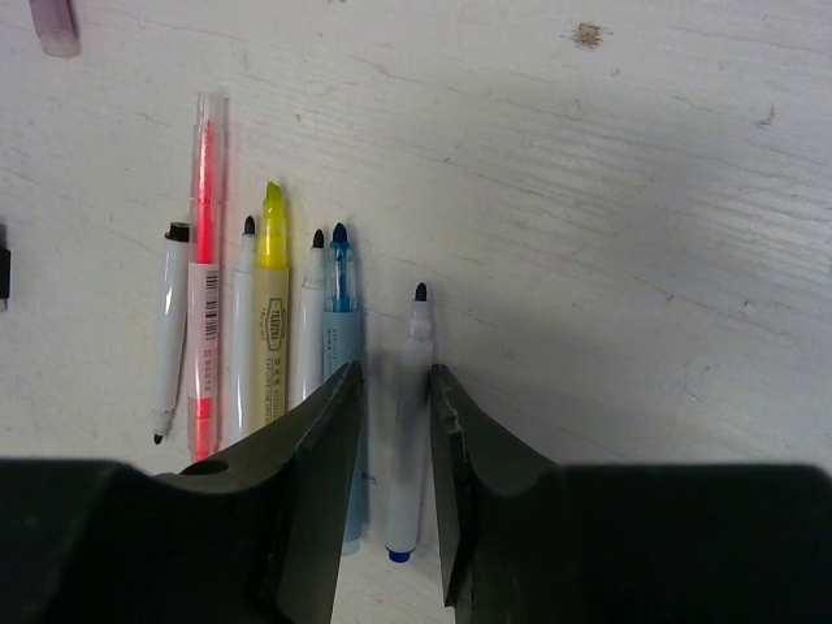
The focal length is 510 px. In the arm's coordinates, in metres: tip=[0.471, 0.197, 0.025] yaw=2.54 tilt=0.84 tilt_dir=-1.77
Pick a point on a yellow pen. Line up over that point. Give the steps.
Yellow pen: at (269, 371)
Where the gripper would land: (397, 374)
Error right in the picture ≈ -0.044 m
Error up in the picture ≈ -0.002 m
Picture right, in the arm's axes = (cos(yaw), sin(yaw)) = (cos(2.54), sin(2.54)) = (-0.824, 0.566)
Picture up, in the arm's axes = (-sin(yaw), cos(yaw)) = (-0.566, -0.824)
Move = error right * picture right + error up * picture up = -0.044 * (-0.824, 0.566) + (-0.002) * (-0.566, -0.824) = (0.037, -0.023) m
Target = tip + move = (0.471, 0.197) + (0.037, -0.023) = (0.508, 0.174) m
Distance to move = sqrt(0.037^2 + (-0.023)^2) = 0.044 m
Lined up before the move (within 0.02 m)? 0.044 >= 0.02, so no
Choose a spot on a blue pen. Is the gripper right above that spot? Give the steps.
Blue pen: at (342, 317)
Where the gripper would land: (397, 374)
Error right in the picture ≈ -0.016 m
Error up in the picture ≈ 0.017 m
Picture right, in the arm's axes = (cos(yaw), sin(yaw)) = (cos(2.54), sin(2.54)) = (-0.824, 0.566)
Picture up, in the arm's axes = (-sin(yaw), cos(yaw)) = (-0.566, -0.824)
Move = error right * picture right + error up * picture up = -0.016 * (-0.824, 0.566) + 0.017 * (-0.566, -0.824) = (0.004, -0.023) m
Target = tip + move = (0.471, 0.197) + (0.004, -0.023) = (0.475, 0.174) m
Distance to move = sqrt(0.004^2 + (-0.023)^2) = 0.023 m
Lined up (within 0.02 m)? 0.023 >= 0.02, so no
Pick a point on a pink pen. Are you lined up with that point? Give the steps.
Pink pen: at (53, 25)
Where the gripper would land: (397, 374)
Error right in the picture ≈ -0.129 m
Error up in the picture ≈ 0.114 m
Picture right, in the arm's axes = (cos(yaw), sin(yaw)) = (cos(2.54), sin(2.54)) = (-0.824, 0.566)
Picture up, in the arm's axes = (-sin(yaw), cos(yaw)) = (-0.566, -0.824)
Move = error right * picture right + error up * picture up = -0.129 * (-0.824, 0.566) + 0.114 * (-0.566, -0.824) = (0.042, -0.167) m
Target = tip + move = (0.471, 0.197) + (0.042, -0.167) = (0.513, 0.030) m
Distance to move = sqrt(0.042^2 + (-0.167)^2) = 0.172 m
Lined up (within 0.02 m)? 0.172 >= 0.02, so no
